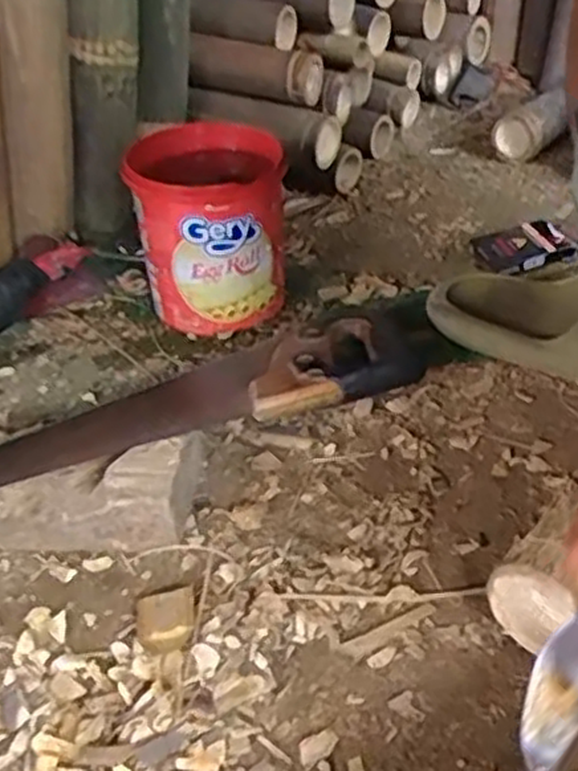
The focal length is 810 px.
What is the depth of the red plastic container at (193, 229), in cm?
78.1
